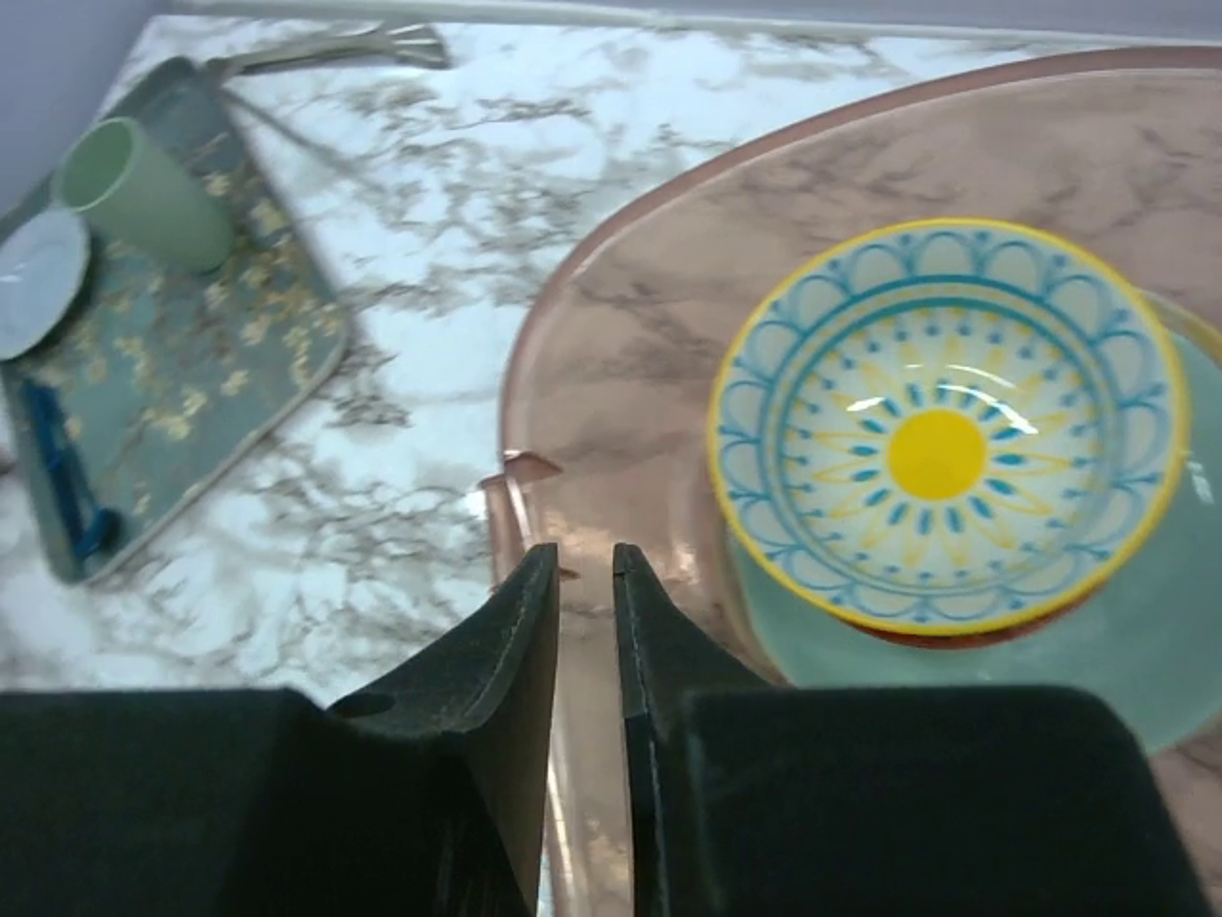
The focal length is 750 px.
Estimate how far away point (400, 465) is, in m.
0.50
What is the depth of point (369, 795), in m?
0.05
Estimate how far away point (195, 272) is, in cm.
61.3
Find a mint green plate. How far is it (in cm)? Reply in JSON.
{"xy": [1142, 644], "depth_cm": 26.3}
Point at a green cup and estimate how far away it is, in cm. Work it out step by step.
Location: (128, 190)
Opposite edges: (114, 236), (182, 169)
Size in the image = sqrt((182 - 114)^2 + (236 - 169)^2) = 95 px
Physical size: about 7.0 cm
Distance from the camera = focal length * physical size / size in the image = 750 * 7.0 / 95 = 55.3 cm
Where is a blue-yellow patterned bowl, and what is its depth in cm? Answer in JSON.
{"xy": [948, 415], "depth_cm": 24.3}
